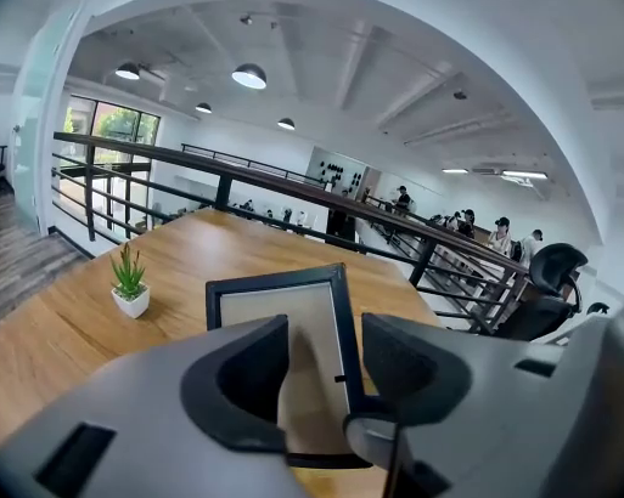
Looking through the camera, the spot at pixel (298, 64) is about 2.80 metres away.
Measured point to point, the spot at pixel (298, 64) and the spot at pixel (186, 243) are 4.53 metres apart.
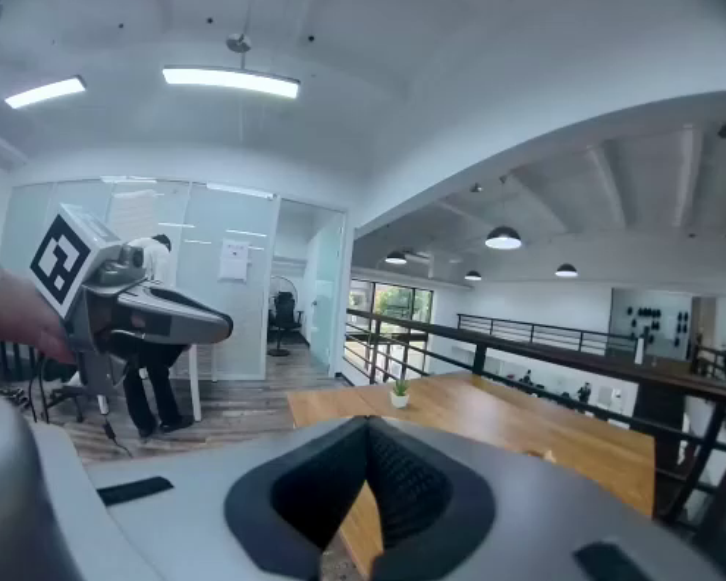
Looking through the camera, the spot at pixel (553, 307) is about 4.59 metres away.
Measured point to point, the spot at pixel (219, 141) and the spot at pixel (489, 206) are 4.64 metres apart.
